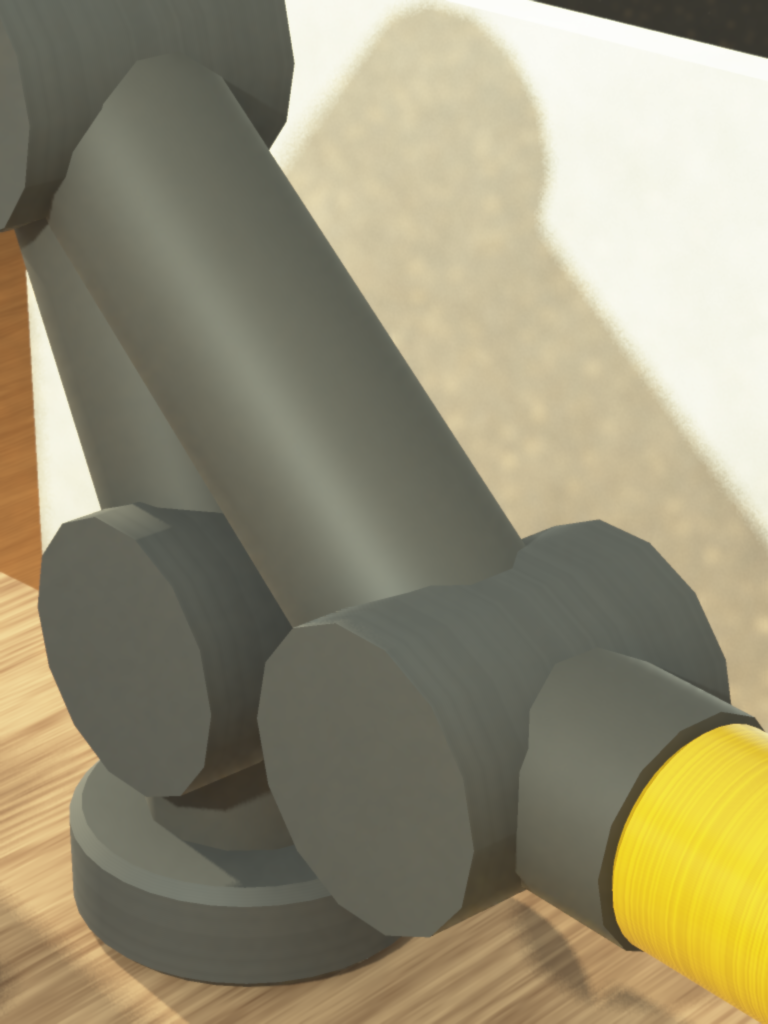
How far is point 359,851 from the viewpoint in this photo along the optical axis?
2.320ft

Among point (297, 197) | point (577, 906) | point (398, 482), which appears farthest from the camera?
point (297, 197)

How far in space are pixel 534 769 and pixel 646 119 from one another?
323 mm

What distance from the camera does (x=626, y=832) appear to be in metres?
0.65

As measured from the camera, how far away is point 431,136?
3.268 ft

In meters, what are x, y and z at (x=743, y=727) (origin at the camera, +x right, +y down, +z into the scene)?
(0.088, 0.053, 0.668)

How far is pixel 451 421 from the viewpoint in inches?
40.81

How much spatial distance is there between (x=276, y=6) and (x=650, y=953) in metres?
0.30

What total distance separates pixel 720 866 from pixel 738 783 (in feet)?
0.07

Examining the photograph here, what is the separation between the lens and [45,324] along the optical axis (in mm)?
798

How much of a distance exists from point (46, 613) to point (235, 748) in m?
0.08

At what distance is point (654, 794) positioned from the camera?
652mm

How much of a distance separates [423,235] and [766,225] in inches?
6.25

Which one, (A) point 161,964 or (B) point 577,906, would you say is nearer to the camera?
(B) point 577,906

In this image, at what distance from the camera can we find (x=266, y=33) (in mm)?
791

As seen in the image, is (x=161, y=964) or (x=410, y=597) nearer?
(x=410, y=597)

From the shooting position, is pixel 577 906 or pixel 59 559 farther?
pixel 59 559

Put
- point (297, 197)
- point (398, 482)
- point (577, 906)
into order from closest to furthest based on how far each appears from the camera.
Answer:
point (577, 906) → point (398, 482) → point (297, 197)

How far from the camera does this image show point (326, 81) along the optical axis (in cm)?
102.5

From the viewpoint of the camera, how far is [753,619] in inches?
37.88

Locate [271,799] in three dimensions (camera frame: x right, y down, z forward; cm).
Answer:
(-3.3, 8.5, 80.6)

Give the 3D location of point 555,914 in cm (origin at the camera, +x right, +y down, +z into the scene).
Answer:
(5.3, 12.4, 84.6)

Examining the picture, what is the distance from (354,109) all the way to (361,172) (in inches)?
0.95
